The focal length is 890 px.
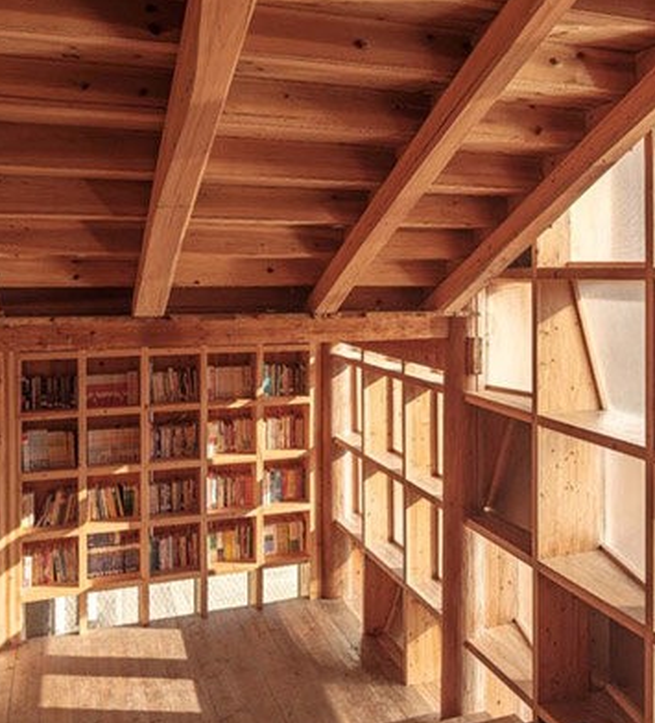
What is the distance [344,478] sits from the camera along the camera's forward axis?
6482 millimetres

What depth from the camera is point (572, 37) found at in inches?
95.7

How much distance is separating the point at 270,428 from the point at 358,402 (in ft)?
3.00

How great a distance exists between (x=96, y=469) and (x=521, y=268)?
3652 millimetres

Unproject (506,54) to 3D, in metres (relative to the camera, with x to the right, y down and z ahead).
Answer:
(0.45, -0.77, 2.15)

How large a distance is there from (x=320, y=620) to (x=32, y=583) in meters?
1.88

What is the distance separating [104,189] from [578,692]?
8.82 ft

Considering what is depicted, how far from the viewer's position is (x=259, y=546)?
662 centimetres

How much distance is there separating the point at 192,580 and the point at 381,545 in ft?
5.05

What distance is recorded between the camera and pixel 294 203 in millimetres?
3179

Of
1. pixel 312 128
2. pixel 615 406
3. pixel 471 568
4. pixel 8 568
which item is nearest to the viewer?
pixel 312 128

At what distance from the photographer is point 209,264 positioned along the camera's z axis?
3.63 m

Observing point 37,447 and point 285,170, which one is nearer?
point 285,170

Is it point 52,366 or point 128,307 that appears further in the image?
point 52,366

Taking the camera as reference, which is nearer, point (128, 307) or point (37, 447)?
point (128, 307)

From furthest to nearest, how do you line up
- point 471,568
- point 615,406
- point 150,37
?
point 471,568, point 615,406, point 150,37

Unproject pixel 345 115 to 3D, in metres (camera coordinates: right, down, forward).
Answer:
(0.06, -0.73, 2.62)

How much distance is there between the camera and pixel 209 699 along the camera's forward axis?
533 centimetres

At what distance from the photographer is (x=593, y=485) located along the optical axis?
3.62m

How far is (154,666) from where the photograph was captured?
582 centimetres

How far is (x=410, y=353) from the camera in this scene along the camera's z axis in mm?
4982

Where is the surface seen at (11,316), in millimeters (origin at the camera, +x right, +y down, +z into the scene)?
(-1164, -182, 3638)

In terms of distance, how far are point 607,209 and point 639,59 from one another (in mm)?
905
